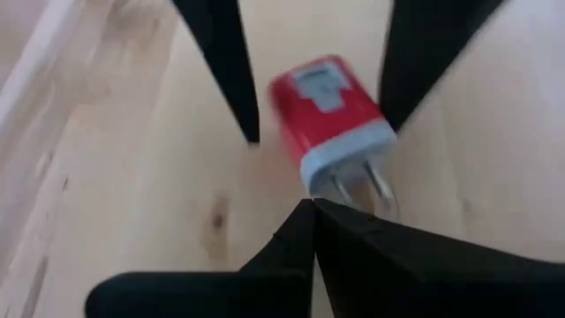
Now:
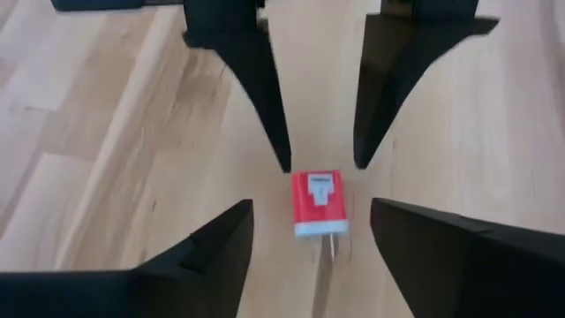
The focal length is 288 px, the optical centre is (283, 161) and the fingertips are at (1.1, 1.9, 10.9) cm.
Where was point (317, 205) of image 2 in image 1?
[326, 111]
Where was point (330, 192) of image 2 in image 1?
[341, 86]
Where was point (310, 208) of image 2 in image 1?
[315, 119]
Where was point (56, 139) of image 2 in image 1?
out of view
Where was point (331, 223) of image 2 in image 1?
[365, 129]
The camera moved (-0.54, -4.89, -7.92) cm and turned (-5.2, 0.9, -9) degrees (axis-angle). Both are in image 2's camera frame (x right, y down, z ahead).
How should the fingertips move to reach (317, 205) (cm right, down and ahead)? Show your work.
In image 1: (326, 111)
Lens distortion: small
Without the rotation = (326, 111) rotated by (5.2, -0.9, 9) degrees = (332, 91)
Parallax in y = 91 − 205 = -114 px
Pixels from centre = 91 − 161 = -70 px
Depth = (focal length × move down − pixels from centre × move ahead) / parallax = (288 × (-4.89) − (-70) × (-7.92)) / (-114) = (-1408.32 − 554.4) / (-114) = -1962.72 / (-114) = 17.2 cm
Right of the camera = (x − centre x) × depth / focal length = (317 − 283) × 17.2 / 288 = 2.0 cm
Down from the camera = (y − centre y) × depth / focal length = (205 − 161) × 17.2 / 288 = 2.6 cm
Offset = (right, down, depth) − fingertips = (2.0, 2.6, 17.2) − (1.1, 1.9, 10.9) = (0.9, 0.7, 6.3) cm
Between the fingers? no
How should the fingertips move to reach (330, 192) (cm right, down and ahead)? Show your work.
In image 1: (341, 86)
Lens distortion: small
Without the rotation = (341, 86) rotated by (5.2, -0.9, 9) degrees = (351, 68)
Parallax in y = 68 − 192 = -124 px
Pixels from centre = 68 − 161 = -93 px
Depth = (focal length × move down − pixels from centre × move ahead) / parallax = (288 × (-4.89) − (-93) × (-7.92)) / (-124) = (-1408.32 − 736.56) / (-124) = -2144.88 / (-124) = 17.3 cm
Right of the camera = (x − centre x) × depth / focal length = (330 − 283) × 17.3 / 288 = 2.8 cm
Down from the camera = (y − centre y) × depth / focal length = (192 − 161) × 17.3 / 288 = 1.9 cm
Offset = (right, down, depth) − fingertips = (2.8, 1.9, 17.3) − (1.1, 1.9, 10.9) = (1.7, 0.0, 6.4) cm
Between the fingers? no
